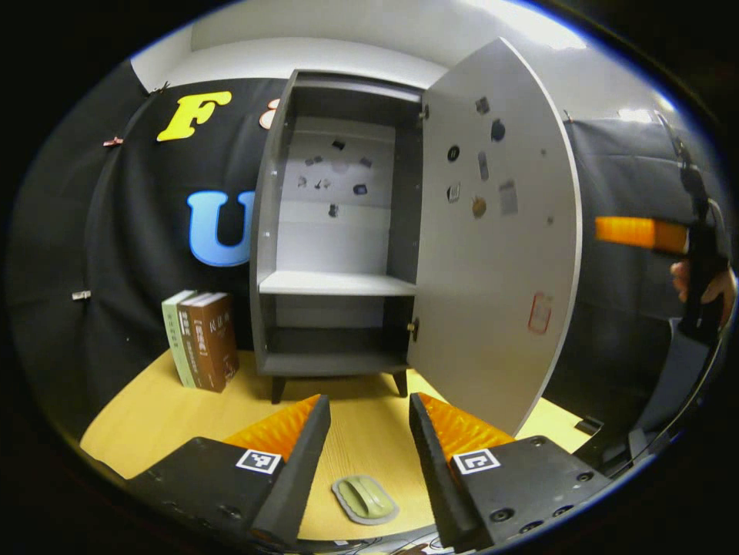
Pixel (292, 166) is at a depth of 69.8 centimetres.
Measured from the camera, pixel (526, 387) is 23.4 centimetres away.
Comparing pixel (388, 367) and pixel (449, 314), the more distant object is pixel (388, 367).
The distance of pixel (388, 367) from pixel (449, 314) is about 21.4 centimetres.
